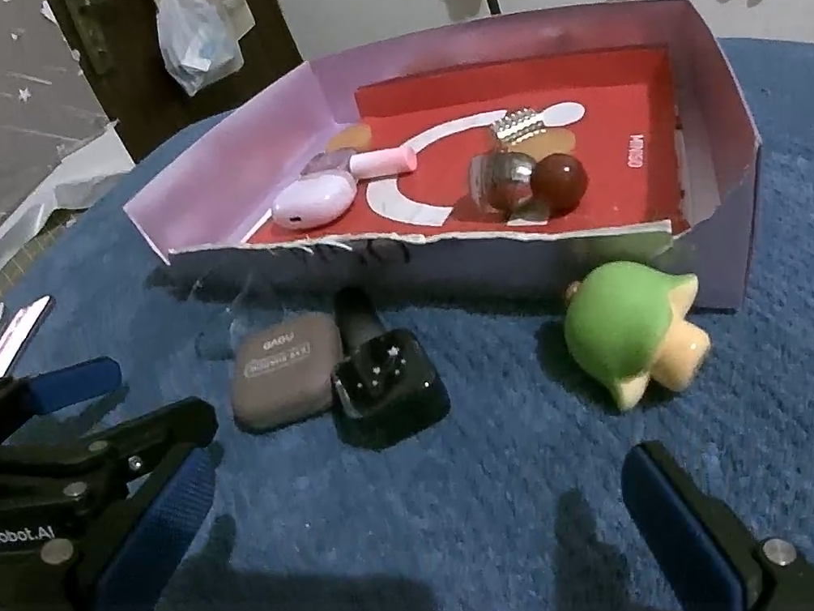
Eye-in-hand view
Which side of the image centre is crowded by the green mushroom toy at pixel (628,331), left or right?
Right.
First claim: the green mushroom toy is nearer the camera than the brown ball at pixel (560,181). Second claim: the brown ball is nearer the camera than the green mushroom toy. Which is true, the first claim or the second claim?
The first claim.
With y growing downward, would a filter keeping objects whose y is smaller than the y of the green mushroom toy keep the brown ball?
Yes.
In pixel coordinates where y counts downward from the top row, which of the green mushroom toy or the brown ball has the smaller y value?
The brown ball.
